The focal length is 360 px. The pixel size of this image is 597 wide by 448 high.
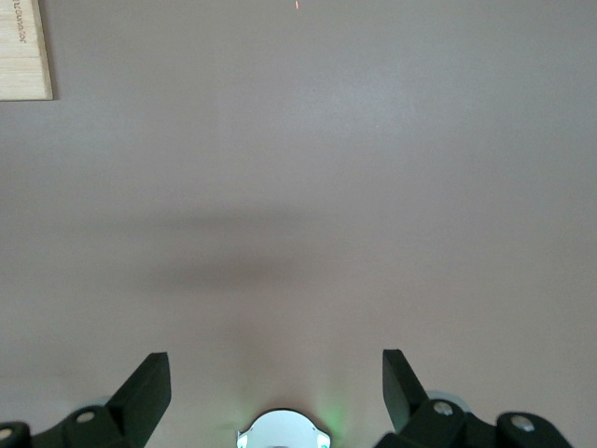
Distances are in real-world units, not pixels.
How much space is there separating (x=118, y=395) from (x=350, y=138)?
21.84 inches

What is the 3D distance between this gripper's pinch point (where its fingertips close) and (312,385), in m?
0.612

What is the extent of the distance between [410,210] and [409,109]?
0.171 metres

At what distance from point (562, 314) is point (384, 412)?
0.386 m

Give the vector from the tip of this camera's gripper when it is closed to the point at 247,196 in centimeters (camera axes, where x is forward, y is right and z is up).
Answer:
(47.6, -8.3, 11.1)

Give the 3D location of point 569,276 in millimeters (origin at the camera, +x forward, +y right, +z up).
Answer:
(651, 489, -93)

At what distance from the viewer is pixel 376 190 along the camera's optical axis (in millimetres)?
631

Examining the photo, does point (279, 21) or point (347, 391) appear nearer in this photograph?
point (279, 21)

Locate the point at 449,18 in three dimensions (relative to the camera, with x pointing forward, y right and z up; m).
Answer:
(0.568, 0.235, 0.329)

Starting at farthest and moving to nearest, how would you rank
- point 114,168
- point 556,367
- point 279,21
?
point 556,367, point 114,168, point 279,21

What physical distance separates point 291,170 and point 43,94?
1.448 ft

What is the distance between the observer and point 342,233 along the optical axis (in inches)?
25.54

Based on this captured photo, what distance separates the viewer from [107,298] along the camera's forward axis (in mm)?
690

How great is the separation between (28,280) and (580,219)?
1.025 m

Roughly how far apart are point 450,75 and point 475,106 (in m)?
0.067

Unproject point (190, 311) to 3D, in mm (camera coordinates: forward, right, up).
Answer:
(691, -211, -164)

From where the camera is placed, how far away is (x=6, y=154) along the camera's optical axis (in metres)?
0.637

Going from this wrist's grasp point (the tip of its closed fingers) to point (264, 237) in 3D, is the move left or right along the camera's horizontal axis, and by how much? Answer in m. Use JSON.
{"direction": "left", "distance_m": 0.055}

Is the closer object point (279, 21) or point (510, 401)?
point (279, 21)

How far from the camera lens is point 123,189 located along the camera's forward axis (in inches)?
25.38

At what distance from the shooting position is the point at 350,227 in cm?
64.6

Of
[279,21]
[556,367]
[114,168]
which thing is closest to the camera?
[279,21]

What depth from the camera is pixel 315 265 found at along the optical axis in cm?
66.3

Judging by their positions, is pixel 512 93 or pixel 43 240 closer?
pixel 512 93

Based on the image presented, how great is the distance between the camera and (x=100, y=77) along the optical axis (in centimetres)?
60.4

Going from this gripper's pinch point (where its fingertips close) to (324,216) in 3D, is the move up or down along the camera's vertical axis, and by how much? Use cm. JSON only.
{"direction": "up", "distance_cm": 7.6}

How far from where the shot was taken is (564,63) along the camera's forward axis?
1.890ft
